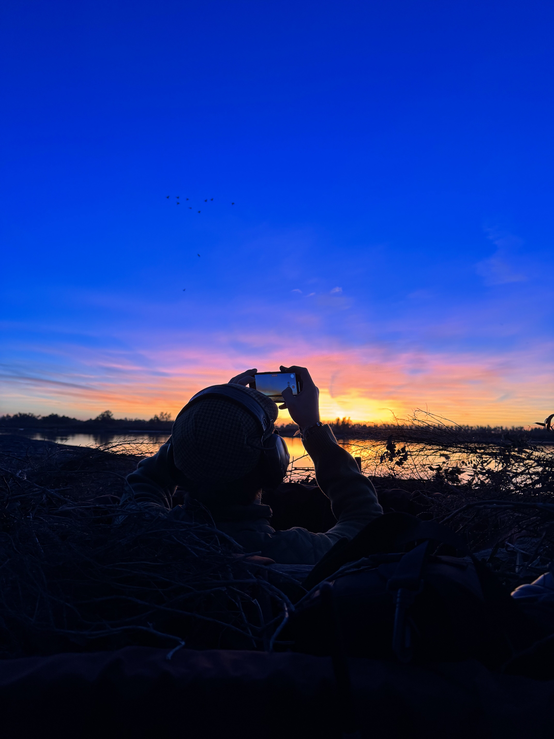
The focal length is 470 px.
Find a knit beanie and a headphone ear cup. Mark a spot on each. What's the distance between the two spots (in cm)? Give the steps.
Knit beanie: at (219, 438), depth ~ 89.0 cm
Headphone ear cup: at (275, 460), depth ~ 91.1 cm
Gap in the image plane ~ 11.5 cm
Depth gap = 91.1 - 89.0 = 2.1 cm
Distance = sqrt(gap in the image plane**2 + depth gap**2) = sqrt(11.5**2 + 2.1**2) = 11.7 cm
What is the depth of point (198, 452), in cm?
89.7
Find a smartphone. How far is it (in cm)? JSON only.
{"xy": [275, 383], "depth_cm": 128.6}
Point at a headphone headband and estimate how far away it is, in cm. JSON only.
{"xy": [265, 423], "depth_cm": 94.4}
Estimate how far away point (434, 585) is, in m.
0.52
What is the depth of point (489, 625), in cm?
51.0
